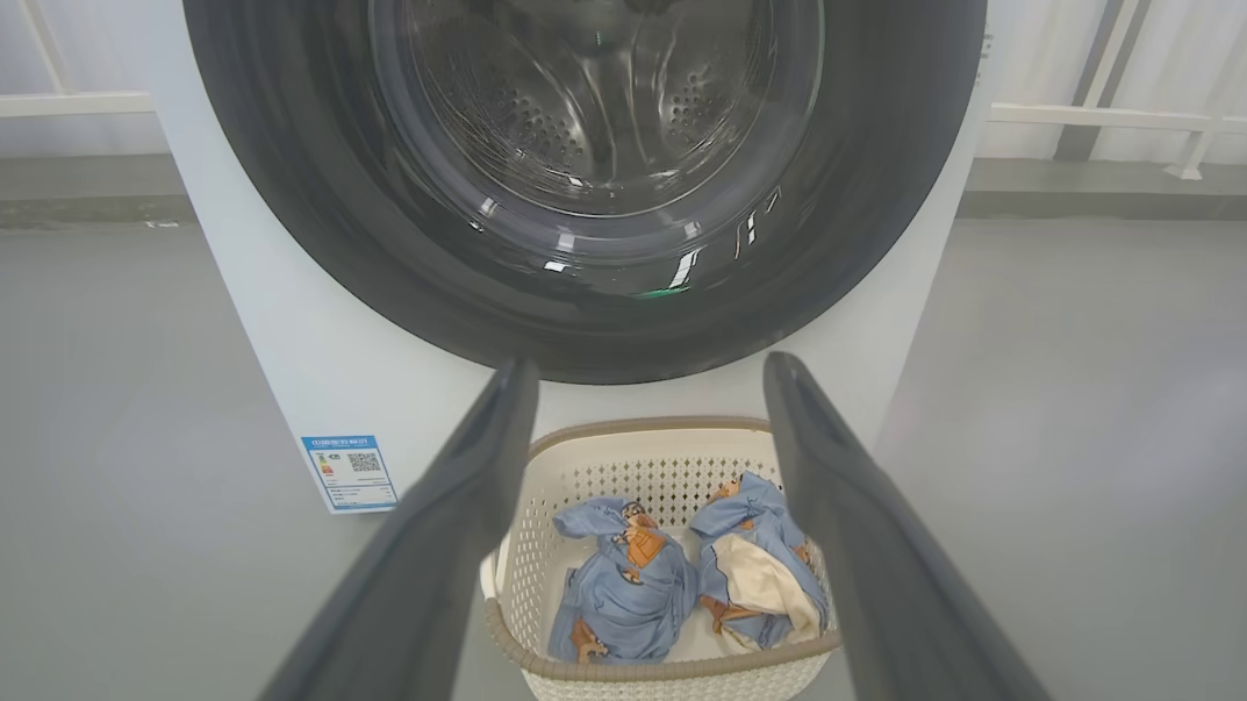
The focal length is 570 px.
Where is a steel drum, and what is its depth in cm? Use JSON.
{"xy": [574, 120], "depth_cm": 44.6}
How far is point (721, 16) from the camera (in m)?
0.40
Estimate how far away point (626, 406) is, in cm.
55.3
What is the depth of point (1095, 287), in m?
1.11
